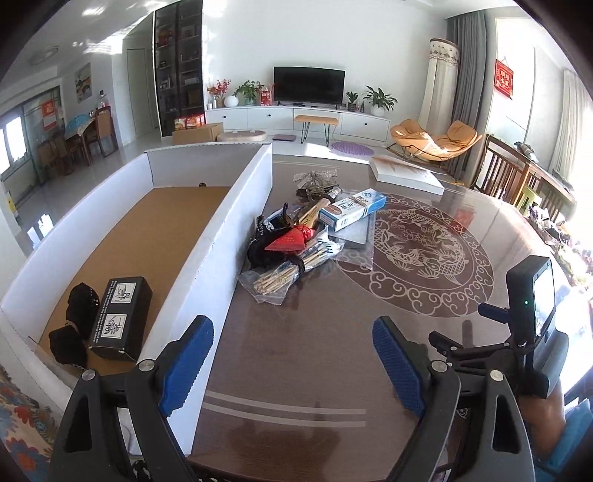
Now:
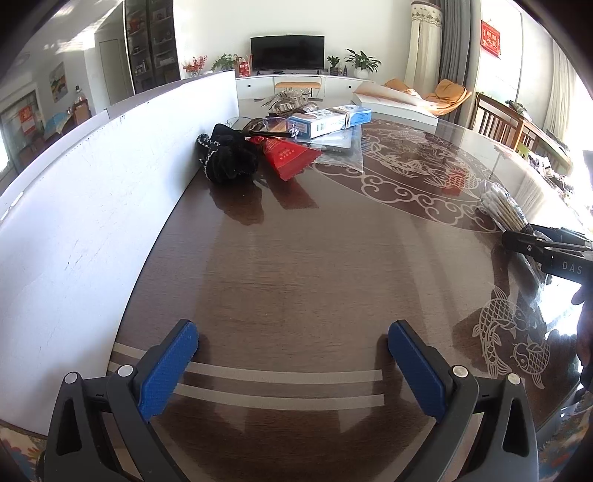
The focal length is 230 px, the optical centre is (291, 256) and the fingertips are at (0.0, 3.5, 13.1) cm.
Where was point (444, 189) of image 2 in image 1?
[432, 280]
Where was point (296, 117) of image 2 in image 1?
[326, 211]
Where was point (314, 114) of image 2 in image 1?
[340, 206]
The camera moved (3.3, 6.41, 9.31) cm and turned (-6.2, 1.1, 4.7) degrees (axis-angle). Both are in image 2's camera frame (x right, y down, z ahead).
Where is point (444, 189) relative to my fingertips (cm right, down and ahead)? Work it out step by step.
Same point in image 1: (432, 280)
Lens distortion: too large to triangulate
Depth ≈ 21.7 cm
Right of the camera ≈ 18.0 cm
Down from the camera ≈ -7.9 cm
From the fingertips = (right, down, depth) - fingertips = (18.0, -7.9, 21.7) - (0.0, 3.5, 13.1) = (18.0, -11.4, 8.6) cm
Between the fingers? no
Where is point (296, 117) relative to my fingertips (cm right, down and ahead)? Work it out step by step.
Same point in image 1: (326, 211)
Lens distortion: too large to triangulate
Depth ≈ 25.4 cm
Right of the camera ≈ 0.7 cm
Down from the camera ≈ -17.7 cm
From the fingertips = (right, down, depth) - fingertips = (0.7, -17.7, 25.4) - (0.0, 3.5, 13.1) = (0.7, -21.2, 12.3) cm
Between the fingers? no
